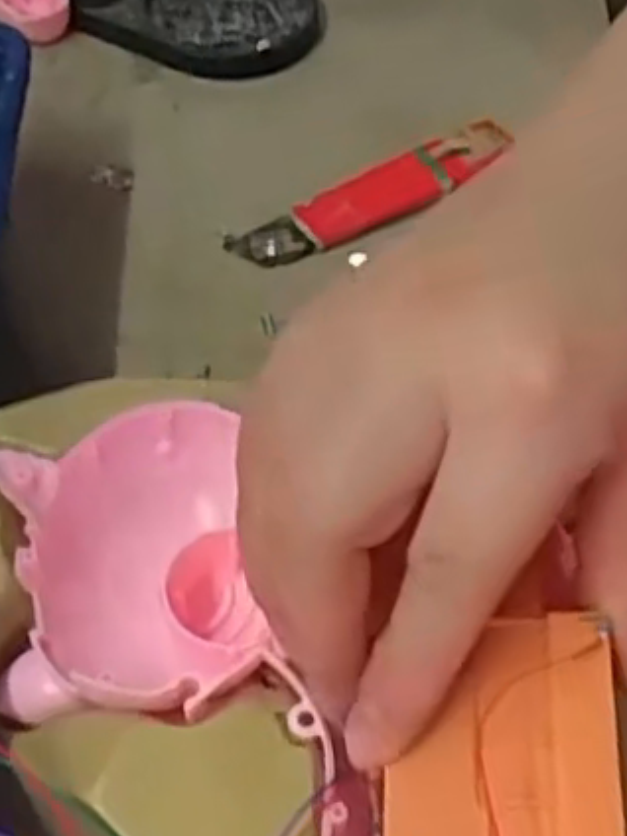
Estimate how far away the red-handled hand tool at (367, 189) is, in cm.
39.2
